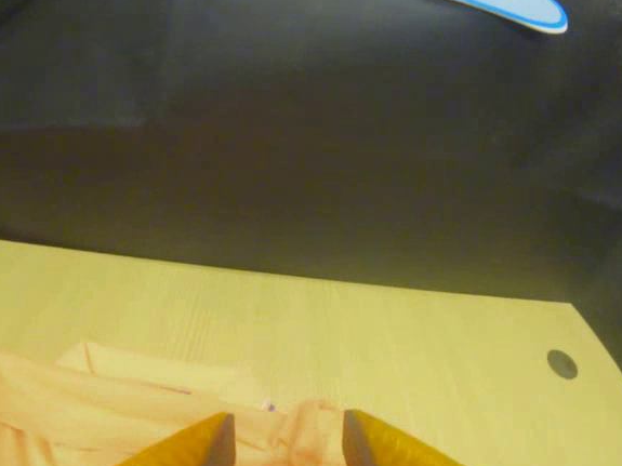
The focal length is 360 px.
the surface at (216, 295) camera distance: 33.8cm.
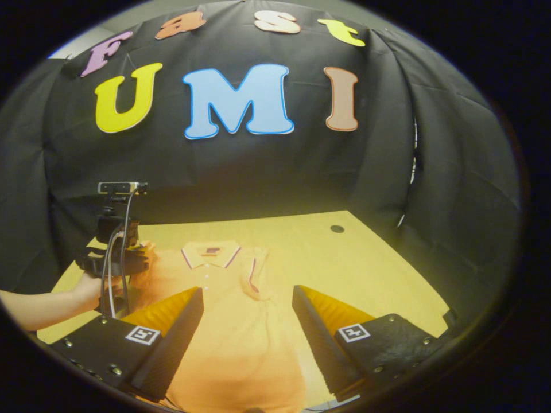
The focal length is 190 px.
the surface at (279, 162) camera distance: 61.5cm.
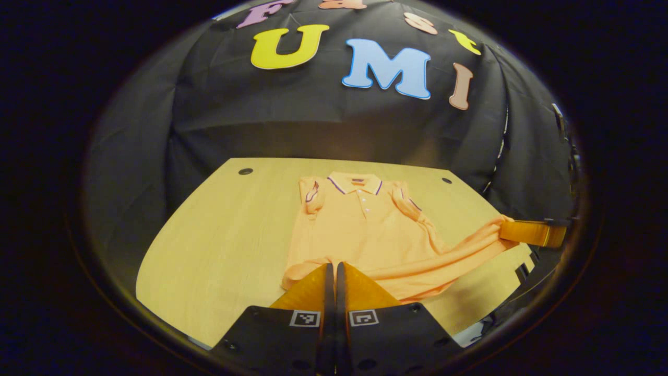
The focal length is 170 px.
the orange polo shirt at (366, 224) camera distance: 38.0cm.
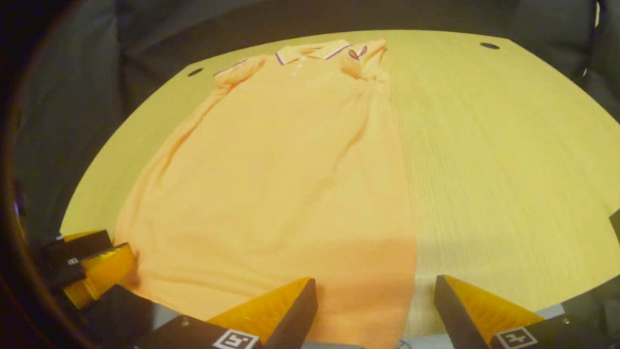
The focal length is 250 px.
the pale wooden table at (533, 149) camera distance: 18.5cm.
